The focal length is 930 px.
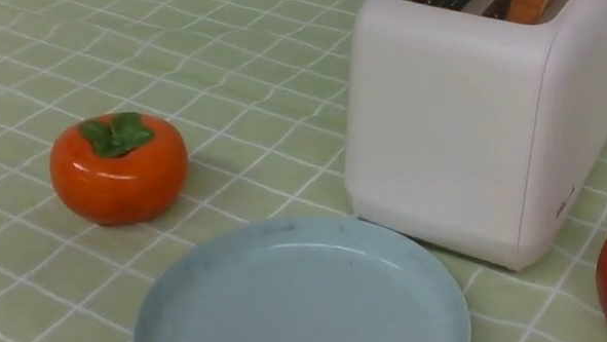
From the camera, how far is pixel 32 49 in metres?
0.879

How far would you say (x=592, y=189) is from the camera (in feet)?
2.157

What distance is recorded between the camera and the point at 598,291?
0.535 m

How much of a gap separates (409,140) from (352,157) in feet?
0.150

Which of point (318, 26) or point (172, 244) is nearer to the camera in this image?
point (172, 244)

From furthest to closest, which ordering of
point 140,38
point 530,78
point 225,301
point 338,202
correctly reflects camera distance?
point 140,38
point 338,202
point 225,301
point 530,78

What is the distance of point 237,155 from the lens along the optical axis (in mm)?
710

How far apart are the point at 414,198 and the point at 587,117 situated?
4.65 inches

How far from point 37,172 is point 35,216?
0.057 meters

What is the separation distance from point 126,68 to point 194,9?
0.438ft

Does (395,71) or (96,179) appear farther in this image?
(96,179)

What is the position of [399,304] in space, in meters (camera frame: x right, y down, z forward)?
(0.057, 0.080, 0.558)

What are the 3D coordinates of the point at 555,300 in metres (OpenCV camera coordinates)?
(0.151, 0.078, 0.559)

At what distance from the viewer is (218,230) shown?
2.077 feet

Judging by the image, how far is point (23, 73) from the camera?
83.8 cm

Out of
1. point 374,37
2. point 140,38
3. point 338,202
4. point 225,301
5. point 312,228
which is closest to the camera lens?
point 374,37

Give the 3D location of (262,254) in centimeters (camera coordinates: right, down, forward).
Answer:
(-2.6, 5.3, 60.0)

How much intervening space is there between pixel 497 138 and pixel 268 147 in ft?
0.817

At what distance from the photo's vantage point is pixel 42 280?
1.957ft

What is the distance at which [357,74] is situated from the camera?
542 millimetres

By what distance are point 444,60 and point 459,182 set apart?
0.076 meters

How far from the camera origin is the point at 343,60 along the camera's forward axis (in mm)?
837
